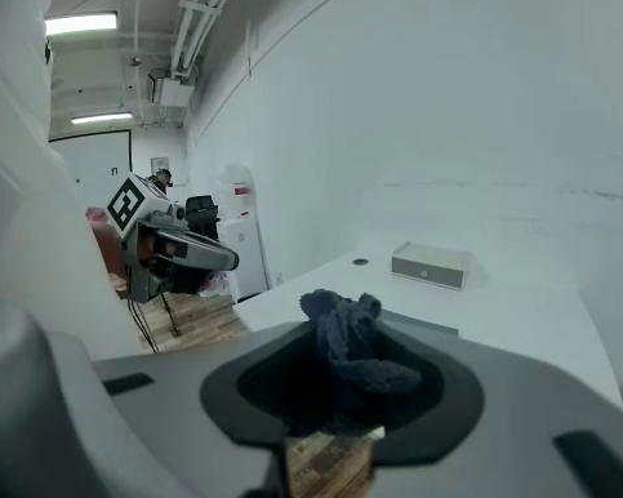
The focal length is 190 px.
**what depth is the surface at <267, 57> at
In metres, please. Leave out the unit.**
1.067

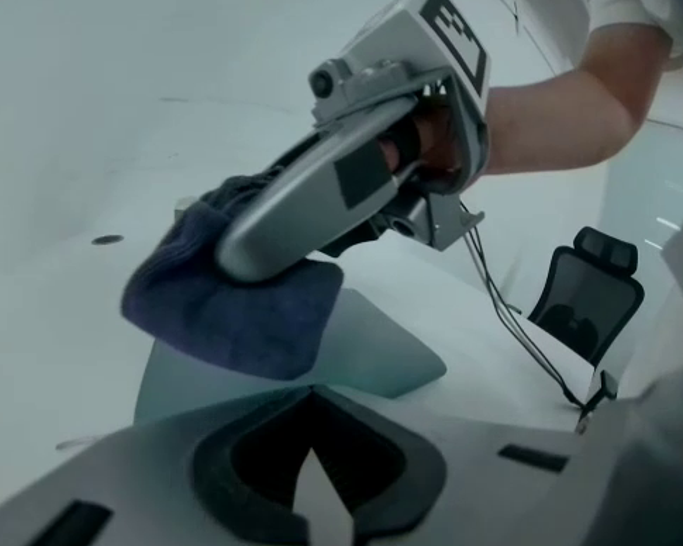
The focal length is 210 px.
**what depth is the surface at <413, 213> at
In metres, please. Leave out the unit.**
0.136

